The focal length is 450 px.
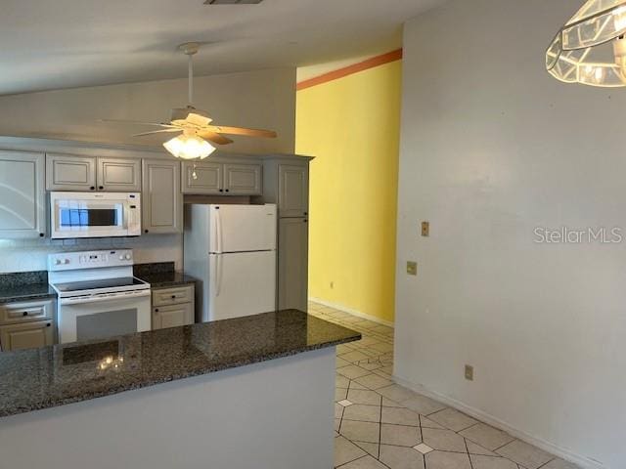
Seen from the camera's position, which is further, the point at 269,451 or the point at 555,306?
the point at 555,306

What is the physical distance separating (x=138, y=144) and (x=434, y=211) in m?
2.93

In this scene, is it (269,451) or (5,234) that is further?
(5,234)

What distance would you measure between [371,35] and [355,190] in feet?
8.16

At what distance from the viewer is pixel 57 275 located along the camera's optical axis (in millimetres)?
4008

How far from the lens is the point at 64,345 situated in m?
2.03

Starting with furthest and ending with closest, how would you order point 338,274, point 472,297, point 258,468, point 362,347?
point 338,274 > point 362,347 > point 472,297 > point 258,468

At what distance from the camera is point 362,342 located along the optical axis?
17.5ft

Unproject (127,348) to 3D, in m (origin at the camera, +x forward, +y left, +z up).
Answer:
(2.00, 0.82, -0.51)

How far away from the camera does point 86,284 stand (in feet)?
12.9

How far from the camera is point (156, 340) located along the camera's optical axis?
83.5 inches

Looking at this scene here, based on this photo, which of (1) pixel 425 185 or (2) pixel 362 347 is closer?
(1) pixel 425 185

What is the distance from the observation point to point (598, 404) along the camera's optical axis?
9.07 feet

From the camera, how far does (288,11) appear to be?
2.82 m

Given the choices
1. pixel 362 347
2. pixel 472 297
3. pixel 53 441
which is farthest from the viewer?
pixel 362 347

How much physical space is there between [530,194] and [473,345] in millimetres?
1227

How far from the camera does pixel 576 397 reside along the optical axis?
2.87 meters

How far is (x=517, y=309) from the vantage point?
3197mm

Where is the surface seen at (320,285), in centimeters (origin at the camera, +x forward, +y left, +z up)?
(727, -12, -83)

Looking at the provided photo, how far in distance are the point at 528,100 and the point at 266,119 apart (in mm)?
3053

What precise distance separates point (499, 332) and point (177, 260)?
3.22m

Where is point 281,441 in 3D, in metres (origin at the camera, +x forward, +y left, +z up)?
(2.16, 0.15, -0.99)

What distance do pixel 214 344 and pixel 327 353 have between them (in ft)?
1.88
